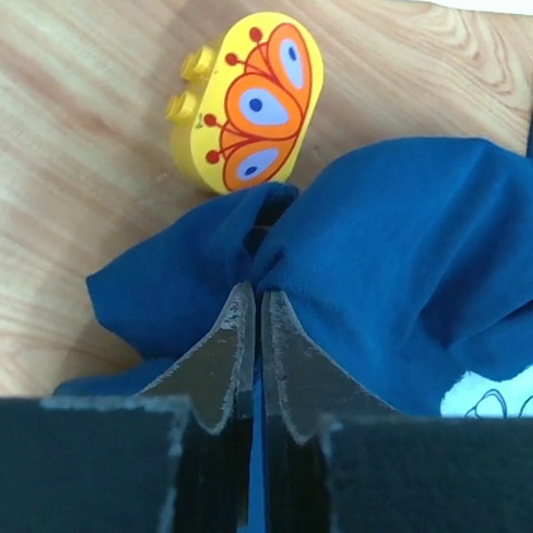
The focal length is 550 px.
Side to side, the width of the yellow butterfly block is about 4.4 centimetres.
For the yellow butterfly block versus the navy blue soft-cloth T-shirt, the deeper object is the navy blue soft-cloth T-shirt.
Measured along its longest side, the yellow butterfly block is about 6.2 centimetres.
